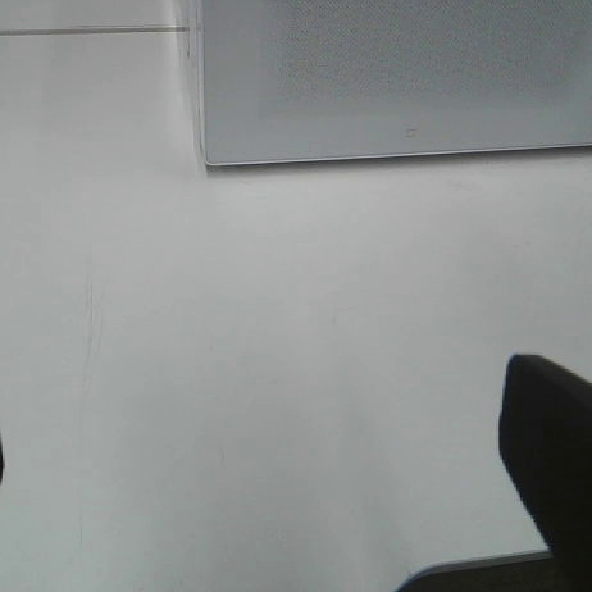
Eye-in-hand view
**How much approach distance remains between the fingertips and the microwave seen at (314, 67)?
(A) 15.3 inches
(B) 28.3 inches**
A

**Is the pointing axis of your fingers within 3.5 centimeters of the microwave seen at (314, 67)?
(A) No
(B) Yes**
A

